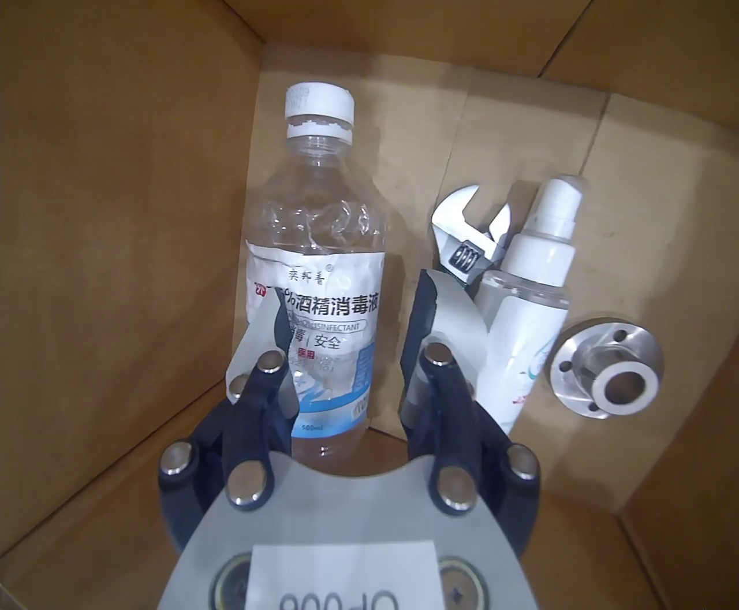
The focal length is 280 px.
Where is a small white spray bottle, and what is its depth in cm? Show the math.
Location: (522, 301)
Edge pixels: (481, 284), (566, 314)
Size in the image = sqrt((566 - 481)**2 + (314 - 284)**2) = 90 px
Physical size ~ 3.7 cm
Distance from the camera = focal length * physical size / size in the image = 280 * 3.7 / 90 = 11.5 cm
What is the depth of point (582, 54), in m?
0.097
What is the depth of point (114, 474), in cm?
12.2
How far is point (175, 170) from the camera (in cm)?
12.2
